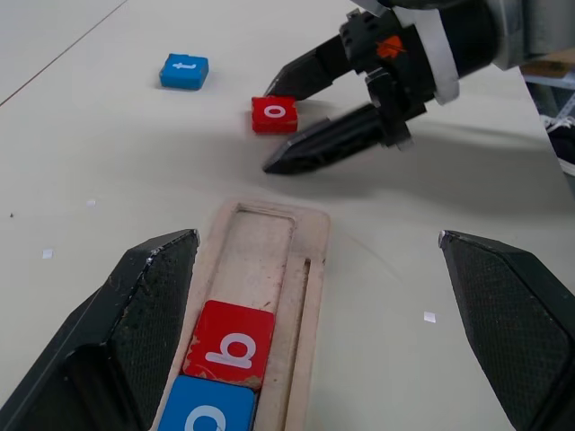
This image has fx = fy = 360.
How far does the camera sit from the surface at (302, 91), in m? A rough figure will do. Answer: About 0.26 m.
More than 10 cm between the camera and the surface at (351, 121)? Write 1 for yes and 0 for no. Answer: 1
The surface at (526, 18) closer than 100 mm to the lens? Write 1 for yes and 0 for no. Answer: 0
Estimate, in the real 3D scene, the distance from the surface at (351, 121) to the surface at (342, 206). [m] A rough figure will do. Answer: About 0.05 m.
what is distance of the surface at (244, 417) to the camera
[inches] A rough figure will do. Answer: About 5 in.
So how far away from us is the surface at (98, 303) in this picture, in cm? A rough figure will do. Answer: About 6 cm.
